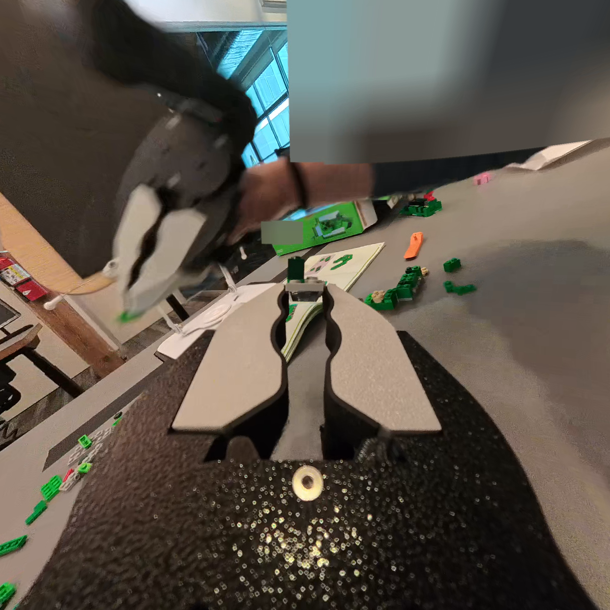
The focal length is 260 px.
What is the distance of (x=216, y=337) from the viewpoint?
0.09 metres

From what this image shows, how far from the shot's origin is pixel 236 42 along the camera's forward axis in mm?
3632

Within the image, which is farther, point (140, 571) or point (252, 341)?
point (252, 341)

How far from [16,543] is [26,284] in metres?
2.21

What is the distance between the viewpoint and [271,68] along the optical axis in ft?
14.76

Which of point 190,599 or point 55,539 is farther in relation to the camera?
point 55,539

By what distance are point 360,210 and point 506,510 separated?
0.56 m

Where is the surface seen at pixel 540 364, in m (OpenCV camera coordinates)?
(0.152, 0.039, 0.165)

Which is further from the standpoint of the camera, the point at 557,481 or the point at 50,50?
the point at 50,50

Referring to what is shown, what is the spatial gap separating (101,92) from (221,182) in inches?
17.56

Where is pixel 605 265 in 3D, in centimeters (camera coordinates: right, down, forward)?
(24.6, -3.3, 20.9)

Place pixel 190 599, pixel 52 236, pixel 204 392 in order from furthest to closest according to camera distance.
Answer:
1. pixel 52 236
2. pixel 204 392
3. pixel 190 599

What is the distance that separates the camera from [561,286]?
0.692 ft

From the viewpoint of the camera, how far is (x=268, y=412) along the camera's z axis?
2.71 inches

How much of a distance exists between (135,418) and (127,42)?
14.4cm

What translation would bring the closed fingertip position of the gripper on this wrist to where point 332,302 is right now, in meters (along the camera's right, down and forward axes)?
(0.012, 0.008, -0.032)

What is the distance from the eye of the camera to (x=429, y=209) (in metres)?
0.47

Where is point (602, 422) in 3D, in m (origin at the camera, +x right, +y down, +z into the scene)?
(0.149, 0.059, 0.128)

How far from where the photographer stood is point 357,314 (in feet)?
0.34

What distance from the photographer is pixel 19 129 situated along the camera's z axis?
0.34 m

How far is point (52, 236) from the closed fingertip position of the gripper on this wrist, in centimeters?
39.8

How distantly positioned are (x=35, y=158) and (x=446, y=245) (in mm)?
575

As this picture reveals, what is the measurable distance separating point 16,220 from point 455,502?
506 mm

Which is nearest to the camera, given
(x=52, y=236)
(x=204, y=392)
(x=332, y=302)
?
(x=204, y=392)

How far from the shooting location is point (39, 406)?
2.69 metres

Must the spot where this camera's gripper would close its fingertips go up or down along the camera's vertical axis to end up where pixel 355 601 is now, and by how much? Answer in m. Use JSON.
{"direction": "down", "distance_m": 0.052}

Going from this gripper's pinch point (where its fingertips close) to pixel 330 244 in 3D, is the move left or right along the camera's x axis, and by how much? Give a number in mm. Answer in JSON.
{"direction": "right", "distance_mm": 59}
